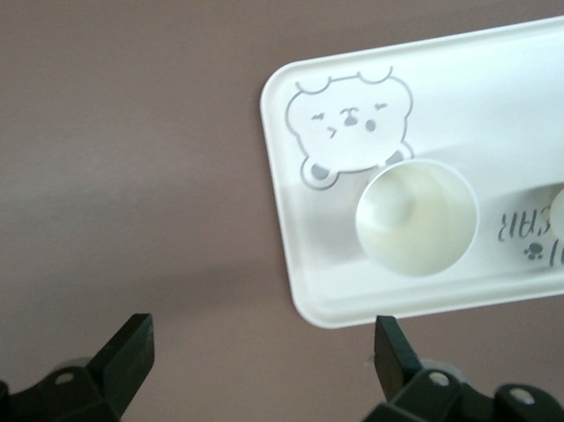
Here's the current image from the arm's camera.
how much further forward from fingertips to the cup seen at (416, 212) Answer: 15.5 cm.
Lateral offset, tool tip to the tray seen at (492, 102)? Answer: Right: 17.6 cm.
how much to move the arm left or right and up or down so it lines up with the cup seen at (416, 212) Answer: Right: 11.9 cm / up: 3.2 cm.
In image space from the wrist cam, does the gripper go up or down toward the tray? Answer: Up.
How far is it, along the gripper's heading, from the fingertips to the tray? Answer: 15.1 cm.
